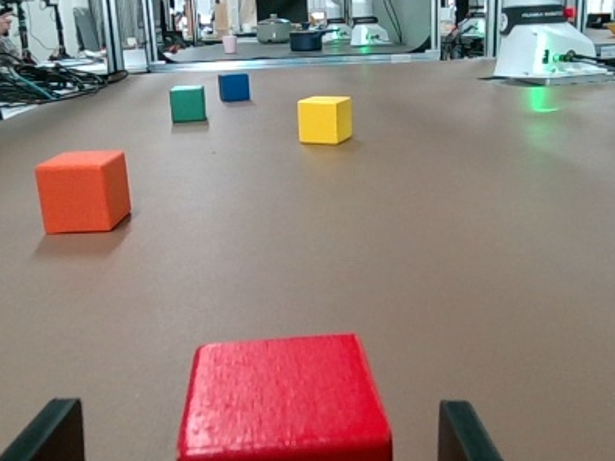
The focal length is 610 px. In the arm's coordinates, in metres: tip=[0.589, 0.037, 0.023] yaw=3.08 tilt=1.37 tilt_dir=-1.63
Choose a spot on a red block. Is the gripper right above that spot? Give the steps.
Red block: at (285, 441)
Spot straight below the gripper: (263, 413)
Error right in the image ≈ 0.008 m
Error up in the image ≈ -0.026 m
Image right, in the arm's axes = (cos(yaw), sin(yaw)) = (cos(3.08), sin(3.08)) = (-0.998, 0.062)
Image up, in the arm's axes = (-sin(yaw), cos(yaw)) = (-0.062, -0.998)
Move = error right × image right + error up × image up = 0.008 × (-0.998, 0.062) + (-0.026) × (-0.062, -0.998) = (-0.006, 0.026) m
New position = tip + move = (0.589, 0.037) + (-0.006, 0.026) = (0.583, 0.063) m
Distance to move = √((-0.006)² + 0.026²) = 0.027 m
Lined up (within 0.02 m)? 0.027 ≥ 0.02, so no
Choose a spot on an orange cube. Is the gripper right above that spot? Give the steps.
Orange cube: at (83, 190)
Spot straight below the gripper: (263, 413)
Error right in the image ≈ -0.141 m
Error up in the image ≈ 0.263 m
Image right, in the arm's axes = (cos(yaw), sin(yaw)) = (cos(3.08), sin(3.08)) = (-0.998, 0.062)
Image up, in the arm's axes = (-sin(yaw), cos(yaw)) = (-0.062, -0.998)
Move = error right × image right + error up × image up = -0.141 × (-0.998, 0.062) + 0.263 × (-0.062, -0.998) = (0.124, -0.271) m
New position = tip + move = (0.589, 0.037) + (0.124, -0.271) = (0.713, -0.234) m
Distance to move = √(0.124² + (-0.271)²) = 0.298 m
Lined up (within 0.02 m)? 0.298 ≥ 0.02, so no
